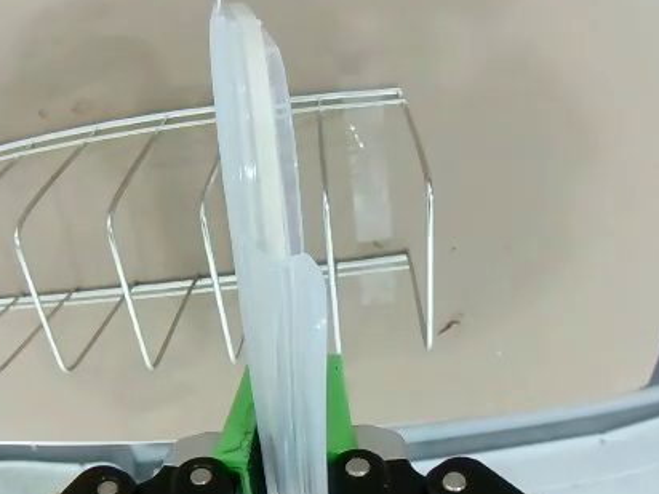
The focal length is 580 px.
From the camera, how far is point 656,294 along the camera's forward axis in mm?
316

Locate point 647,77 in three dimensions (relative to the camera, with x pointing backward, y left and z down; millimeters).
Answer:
(-258, -161, -87)

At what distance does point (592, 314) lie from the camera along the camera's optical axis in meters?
0.320

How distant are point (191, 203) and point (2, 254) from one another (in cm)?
12.1

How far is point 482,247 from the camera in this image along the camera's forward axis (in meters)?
0.301

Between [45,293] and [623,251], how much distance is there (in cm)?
33.1

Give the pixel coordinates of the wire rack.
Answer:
[149,264]

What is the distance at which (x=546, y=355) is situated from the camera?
0.333 meters

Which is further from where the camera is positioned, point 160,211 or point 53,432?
point 53,432

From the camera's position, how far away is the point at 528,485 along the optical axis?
1.386m

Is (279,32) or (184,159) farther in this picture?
(184,159)

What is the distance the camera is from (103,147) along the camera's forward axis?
27.3 centimetres

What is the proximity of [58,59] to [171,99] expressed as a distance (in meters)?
0.062

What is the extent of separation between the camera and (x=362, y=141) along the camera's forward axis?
275 mm

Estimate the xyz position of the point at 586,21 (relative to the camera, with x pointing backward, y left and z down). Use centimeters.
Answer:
(-24.7, -12.3, -10.8)

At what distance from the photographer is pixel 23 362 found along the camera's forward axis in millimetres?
333

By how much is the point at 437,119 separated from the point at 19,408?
0.325 m

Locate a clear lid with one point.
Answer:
[261,280]

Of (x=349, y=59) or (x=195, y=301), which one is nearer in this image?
(x=349, y=59)
